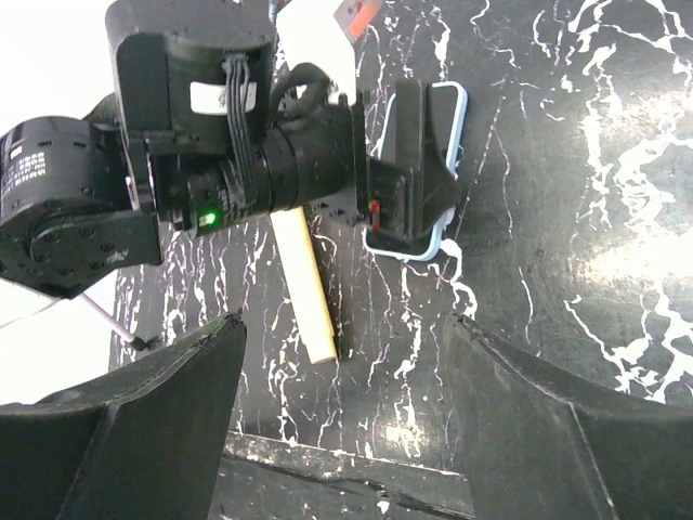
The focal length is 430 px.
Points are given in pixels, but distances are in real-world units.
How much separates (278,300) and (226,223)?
0.248 m

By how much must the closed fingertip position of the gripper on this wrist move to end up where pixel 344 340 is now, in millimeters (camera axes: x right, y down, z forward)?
(-1, 53, 256)

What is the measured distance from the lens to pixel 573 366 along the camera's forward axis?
10.71 inches

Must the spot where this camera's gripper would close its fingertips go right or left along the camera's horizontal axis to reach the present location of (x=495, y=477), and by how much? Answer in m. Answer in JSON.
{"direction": "right", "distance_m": 0.036}

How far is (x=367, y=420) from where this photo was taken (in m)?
0.375

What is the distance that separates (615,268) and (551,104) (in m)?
0.127

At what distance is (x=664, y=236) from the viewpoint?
0.249 metres

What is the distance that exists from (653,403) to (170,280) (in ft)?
2.221

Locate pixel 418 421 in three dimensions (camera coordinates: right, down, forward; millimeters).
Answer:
(58, 127, 341)

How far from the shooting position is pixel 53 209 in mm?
183

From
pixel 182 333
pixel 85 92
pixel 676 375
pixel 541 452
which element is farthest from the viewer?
pixel 85 92

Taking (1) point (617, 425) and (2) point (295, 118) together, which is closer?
(1) point (617, 425)

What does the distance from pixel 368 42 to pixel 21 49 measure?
29.39 inches

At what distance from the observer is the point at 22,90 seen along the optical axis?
2.563 feet

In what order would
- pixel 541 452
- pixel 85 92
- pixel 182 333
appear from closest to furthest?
1. pixel 541 452
2. pixel 182 333
3. pixel 85 92

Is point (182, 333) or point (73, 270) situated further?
point (182, 333)

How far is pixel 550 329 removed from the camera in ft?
0.934

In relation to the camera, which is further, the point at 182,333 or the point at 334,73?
the point at 182,333

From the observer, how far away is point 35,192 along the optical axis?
0.597ft

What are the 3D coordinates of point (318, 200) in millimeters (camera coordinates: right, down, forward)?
(-21, -46, 312)

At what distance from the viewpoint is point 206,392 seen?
10.9cm

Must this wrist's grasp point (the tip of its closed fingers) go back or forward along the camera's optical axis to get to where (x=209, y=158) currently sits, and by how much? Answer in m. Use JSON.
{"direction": "forward", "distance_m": 0.069}

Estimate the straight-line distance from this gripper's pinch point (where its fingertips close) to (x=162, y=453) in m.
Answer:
0.077

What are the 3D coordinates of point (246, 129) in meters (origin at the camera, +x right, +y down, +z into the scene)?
(-0.048, -0.064, 0.200)

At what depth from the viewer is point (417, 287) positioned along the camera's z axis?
1.182ft

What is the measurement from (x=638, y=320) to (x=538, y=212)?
0.094 m

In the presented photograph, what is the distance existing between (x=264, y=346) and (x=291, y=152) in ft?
0.952
